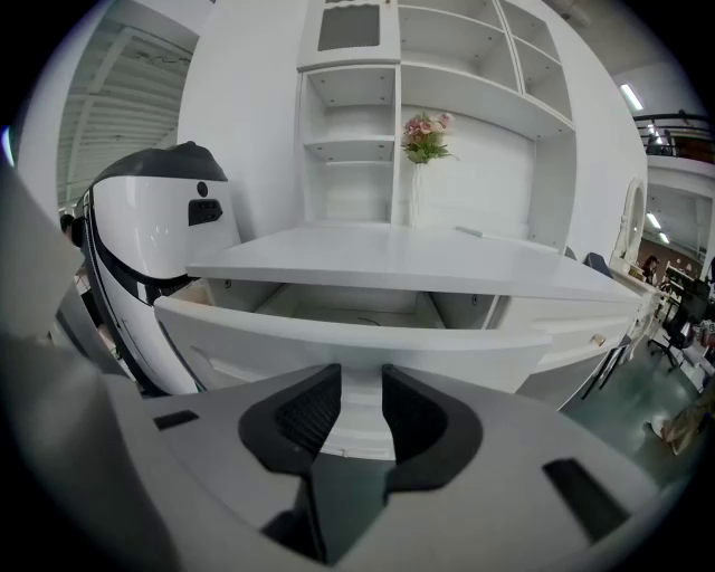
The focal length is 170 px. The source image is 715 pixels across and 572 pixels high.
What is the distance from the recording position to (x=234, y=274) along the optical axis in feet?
0.527

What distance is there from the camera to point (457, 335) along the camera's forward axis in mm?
104

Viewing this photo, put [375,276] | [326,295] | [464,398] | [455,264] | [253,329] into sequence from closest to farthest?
[464,398] → [253,329] → [375,276] → [455,264] → [326,295]

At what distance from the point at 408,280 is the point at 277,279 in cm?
12.3

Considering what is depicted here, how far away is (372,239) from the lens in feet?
0.953

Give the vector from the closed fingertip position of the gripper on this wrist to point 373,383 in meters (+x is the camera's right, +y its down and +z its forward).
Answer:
(0.017, 0.018, 0.007)

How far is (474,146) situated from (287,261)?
86.1cm

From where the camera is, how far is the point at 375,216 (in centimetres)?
67.4

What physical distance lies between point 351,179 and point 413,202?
11.56 inches

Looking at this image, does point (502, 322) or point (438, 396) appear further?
point (502, 322)

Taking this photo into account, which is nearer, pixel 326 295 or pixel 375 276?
pixel 375 276

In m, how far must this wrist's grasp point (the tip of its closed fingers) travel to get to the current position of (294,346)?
0.041

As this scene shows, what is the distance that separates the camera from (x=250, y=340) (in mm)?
114

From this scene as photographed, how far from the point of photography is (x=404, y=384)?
0.080 metres

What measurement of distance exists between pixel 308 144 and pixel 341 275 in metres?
0.476

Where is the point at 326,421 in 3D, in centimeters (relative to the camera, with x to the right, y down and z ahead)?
(-2.0, 8.2, 8.6)

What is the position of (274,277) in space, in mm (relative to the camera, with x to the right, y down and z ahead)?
(-85, -8, 156)

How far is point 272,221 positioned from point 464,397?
89.8 centimetres

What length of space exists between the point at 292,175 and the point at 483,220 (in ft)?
2.849

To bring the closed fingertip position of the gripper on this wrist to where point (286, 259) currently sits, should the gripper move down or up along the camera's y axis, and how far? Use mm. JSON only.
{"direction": "up", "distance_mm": 82}

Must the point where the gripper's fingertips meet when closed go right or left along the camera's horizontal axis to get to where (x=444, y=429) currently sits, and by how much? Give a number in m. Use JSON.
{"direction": "right", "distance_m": 0.038}

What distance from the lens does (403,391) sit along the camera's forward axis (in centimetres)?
8.0

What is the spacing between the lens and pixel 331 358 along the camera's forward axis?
110 millimetres

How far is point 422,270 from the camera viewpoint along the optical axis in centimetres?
15.2

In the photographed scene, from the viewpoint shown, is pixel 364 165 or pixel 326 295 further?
pixel 364 165

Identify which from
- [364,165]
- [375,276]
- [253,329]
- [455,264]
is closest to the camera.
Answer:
[253,329]

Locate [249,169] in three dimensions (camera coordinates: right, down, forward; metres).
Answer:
(-0.526, -0.556, 0.627)
